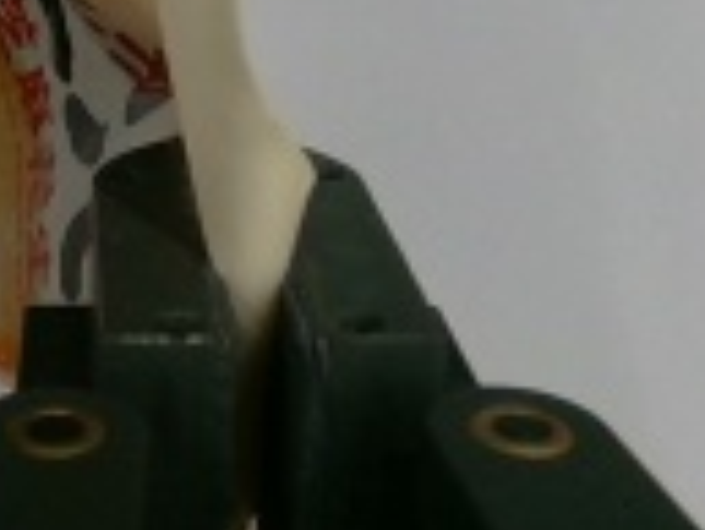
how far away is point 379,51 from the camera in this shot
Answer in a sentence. In camera coordinates, point 379,51 has a depth of 30.0 cm.
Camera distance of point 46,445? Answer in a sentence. Point 46,445 lies at roughly 6.6 cm from the camera.
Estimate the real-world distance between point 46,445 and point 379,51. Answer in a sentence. The segment joining point 46,445 and point 379,51 has a length of 24.4 cm.
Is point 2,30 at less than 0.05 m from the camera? No
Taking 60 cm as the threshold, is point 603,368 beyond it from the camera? No
